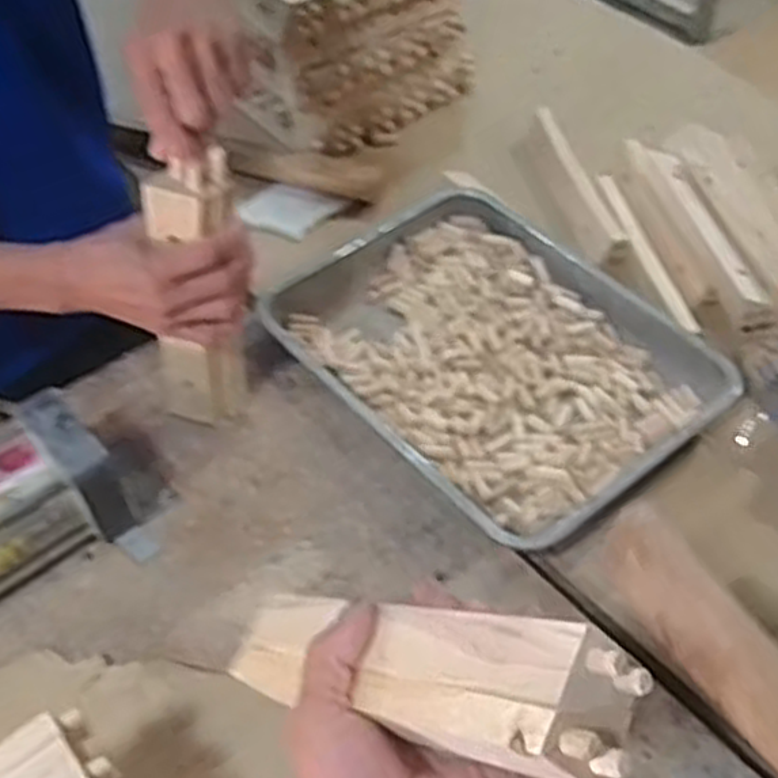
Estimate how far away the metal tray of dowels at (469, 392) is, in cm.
94.1
